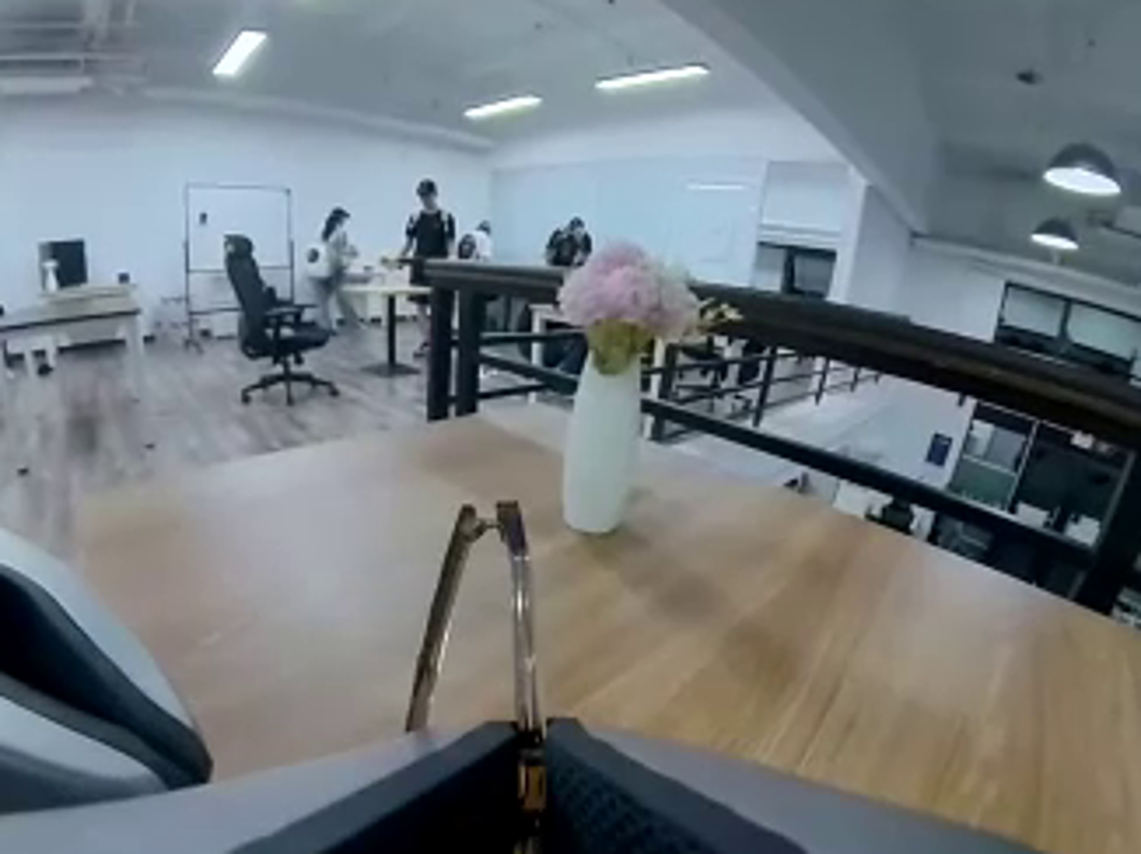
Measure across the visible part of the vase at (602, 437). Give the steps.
True span ≈ 16.6 cm
Opposite edges: (588, 529), (613, 374)
Apparent span = √((613 - 588)² + (529 - 374)²) = 157 px
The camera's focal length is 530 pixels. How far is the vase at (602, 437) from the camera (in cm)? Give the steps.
Depth = focal length · true span / apparent span = 530 · 16.6 / 157 = 56.0 cm
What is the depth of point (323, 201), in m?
5.336
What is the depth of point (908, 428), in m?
5.201
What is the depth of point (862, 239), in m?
4.190
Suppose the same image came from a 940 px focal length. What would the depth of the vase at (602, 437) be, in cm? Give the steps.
Depth = focal length · true span / apparent span = 940 · 16.6 / 157 = 99.4 cm
